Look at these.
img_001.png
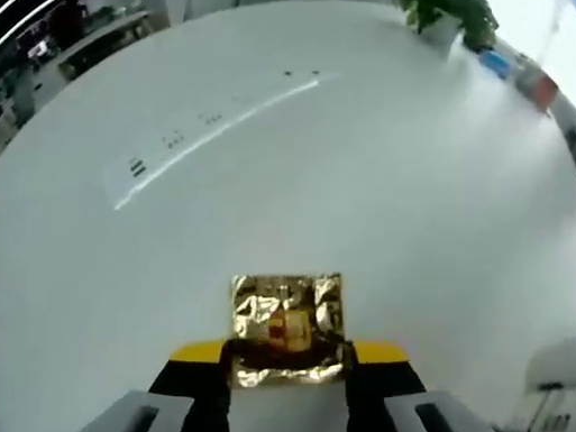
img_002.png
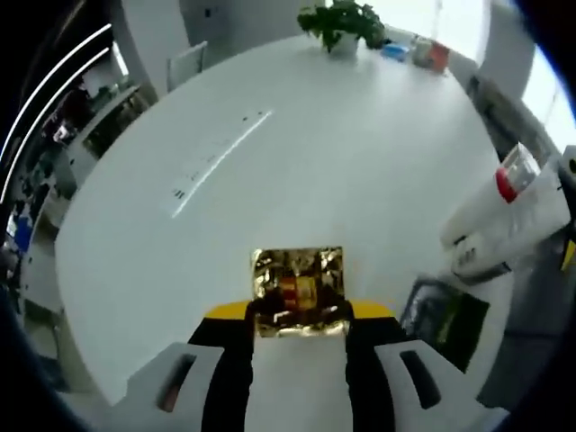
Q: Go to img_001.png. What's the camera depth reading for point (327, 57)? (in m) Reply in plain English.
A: Approximately 0.30 meters.
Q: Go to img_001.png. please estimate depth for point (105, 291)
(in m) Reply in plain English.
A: Roughly 0.13 meters from the viewpoint.
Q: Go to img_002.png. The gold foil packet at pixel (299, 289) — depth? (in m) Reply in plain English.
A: Roughly 0.12 meters.
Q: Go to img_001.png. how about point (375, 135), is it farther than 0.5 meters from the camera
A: No.
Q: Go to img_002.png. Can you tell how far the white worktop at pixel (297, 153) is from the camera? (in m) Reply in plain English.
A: Depth: 0.29 meters.
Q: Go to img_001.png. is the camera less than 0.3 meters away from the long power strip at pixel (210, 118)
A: Yes.
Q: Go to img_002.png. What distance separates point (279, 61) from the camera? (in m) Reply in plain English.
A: I'd estimate 0.56 meters.
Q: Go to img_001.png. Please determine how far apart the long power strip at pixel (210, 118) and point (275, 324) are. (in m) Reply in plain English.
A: Close to 0.19 meters.
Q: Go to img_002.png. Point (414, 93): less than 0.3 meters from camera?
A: No.
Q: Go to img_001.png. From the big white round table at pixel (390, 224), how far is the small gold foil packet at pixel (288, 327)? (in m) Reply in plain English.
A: 0.10 meters or so.
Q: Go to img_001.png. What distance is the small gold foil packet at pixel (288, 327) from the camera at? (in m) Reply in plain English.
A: Around 0.12 meters.
